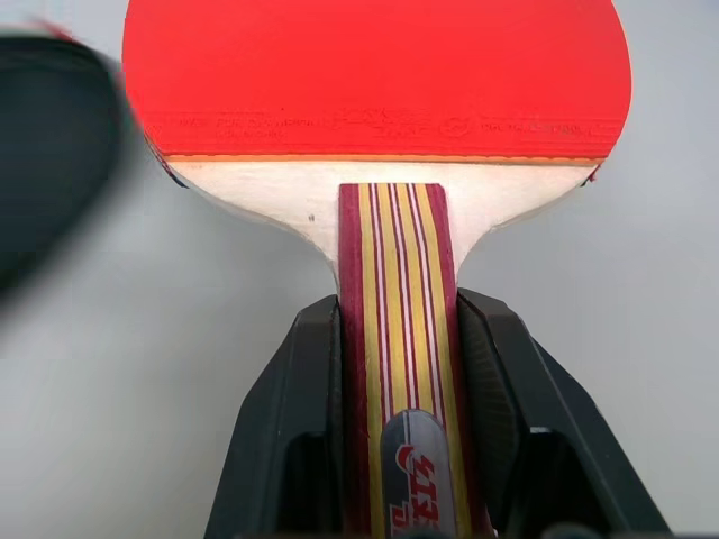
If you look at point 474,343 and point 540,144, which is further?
point 540,144

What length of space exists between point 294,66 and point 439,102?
0.126 ft

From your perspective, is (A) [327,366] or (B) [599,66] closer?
(A) [327,366]

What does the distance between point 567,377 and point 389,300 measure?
0.112 ft

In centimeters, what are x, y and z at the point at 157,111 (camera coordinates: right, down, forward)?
(-4.7, -3.8, 10.6)

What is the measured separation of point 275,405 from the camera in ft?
0.207

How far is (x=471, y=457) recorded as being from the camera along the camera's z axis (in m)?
0.072

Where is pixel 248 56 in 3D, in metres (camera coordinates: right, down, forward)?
(-0.027, -0.054, 0.111)

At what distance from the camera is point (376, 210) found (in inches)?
3.93

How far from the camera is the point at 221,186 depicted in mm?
104

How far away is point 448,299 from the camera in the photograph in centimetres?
8.7

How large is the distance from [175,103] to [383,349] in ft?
0.255

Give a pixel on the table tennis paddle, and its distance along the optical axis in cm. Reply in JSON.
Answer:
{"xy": [375, 78], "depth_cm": 11.4}

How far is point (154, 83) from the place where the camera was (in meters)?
0.107

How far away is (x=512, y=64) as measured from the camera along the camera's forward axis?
0.118 metres

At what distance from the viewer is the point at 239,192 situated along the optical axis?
0.341 ft
